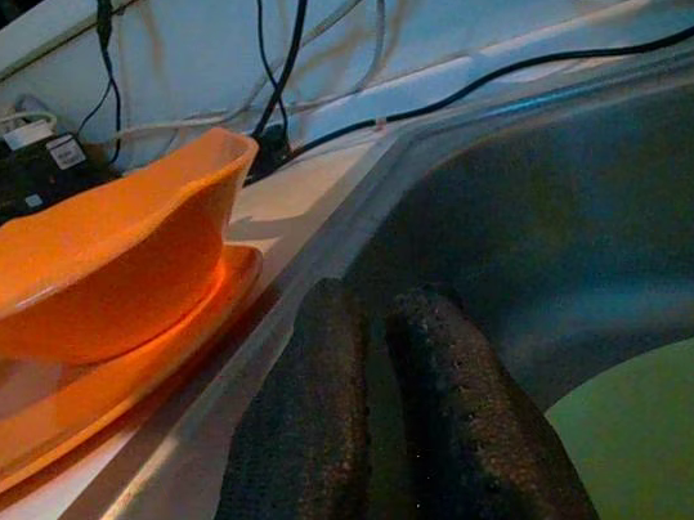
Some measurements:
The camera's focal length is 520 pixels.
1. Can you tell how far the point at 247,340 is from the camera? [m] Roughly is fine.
roughly 0.21 m
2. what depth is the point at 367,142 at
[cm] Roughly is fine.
roughly 47 cm
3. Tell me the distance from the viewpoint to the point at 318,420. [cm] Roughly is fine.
roughly 6 cm
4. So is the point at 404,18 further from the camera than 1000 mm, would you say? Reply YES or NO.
NO
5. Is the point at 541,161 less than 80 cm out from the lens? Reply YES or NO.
YES
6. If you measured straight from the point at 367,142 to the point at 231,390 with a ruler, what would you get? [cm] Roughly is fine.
roughly 33 cm
